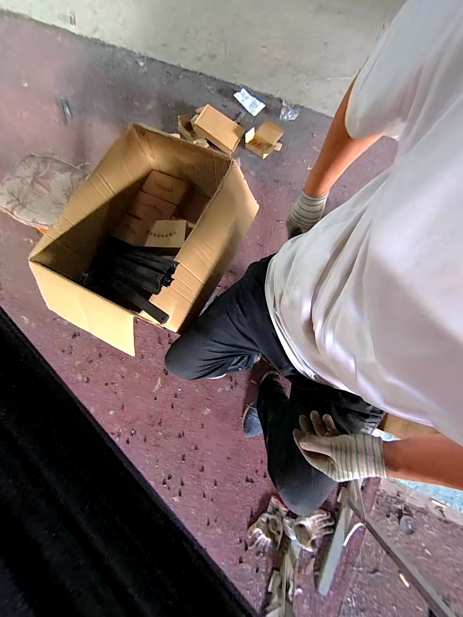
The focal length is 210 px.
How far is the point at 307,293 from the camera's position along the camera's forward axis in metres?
0.340

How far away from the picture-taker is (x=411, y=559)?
80.6 centimetres

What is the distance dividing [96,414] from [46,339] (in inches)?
18.52

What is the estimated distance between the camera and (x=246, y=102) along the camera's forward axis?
1.366 m

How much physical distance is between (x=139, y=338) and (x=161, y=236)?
592 mm

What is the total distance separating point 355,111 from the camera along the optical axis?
0.834 feet

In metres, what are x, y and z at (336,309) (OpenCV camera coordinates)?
(0.149, 0.001, 0.297)

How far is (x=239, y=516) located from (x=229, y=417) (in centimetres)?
36.2

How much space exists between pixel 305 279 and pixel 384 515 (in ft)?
3.685

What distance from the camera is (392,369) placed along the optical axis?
22.0cm

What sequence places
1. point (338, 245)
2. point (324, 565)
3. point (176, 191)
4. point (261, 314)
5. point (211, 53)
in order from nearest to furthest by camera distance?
1. point (338, 245)
2. point (261, 314)
3. point (176, 191)
4. point (324, 565)
5. point (211, 53)

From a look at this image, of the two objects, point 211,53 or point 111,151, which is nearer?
point 111,151

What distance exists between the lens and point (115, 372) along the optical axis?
3.236ft

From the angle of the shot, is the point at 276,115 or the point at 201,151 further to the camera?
the point at 276,115

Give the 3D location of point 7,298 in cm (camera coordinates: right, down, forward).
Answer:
(-117.0, -5.0, 109.4)

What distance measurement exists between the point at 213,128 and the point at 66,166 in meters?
0.856

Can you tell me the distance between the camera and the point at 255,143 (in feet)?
4.181

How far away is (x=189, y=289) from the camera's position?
536 millimetres

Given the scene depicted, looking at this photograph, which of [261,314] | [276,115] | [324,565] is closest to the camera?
[261,314]

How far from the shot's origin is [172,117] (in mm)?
1368

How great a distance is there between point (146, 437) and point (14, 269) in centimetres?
113.0

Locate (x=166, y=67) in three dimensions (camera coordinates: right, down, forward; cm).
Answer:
(-45.5, -169.8, 147.2)

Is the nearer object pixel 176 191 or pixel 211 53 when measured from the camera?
pixel 176 191
